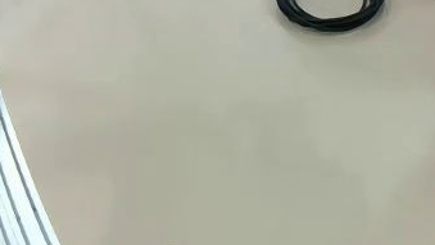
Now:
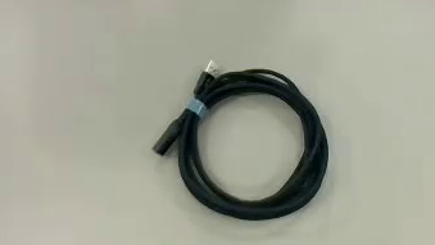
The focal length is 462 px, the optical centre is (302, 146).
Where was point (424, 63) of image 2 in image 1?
out of view
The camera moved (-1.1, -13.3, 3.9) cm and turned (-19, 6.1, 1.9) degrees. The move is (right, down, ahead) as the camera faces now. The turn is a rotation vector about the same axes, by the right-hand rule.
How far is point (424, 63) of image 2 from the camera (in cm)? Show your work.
Match in image 1: out of view, so can't triangulate
Depth ≈ 44.8 cm
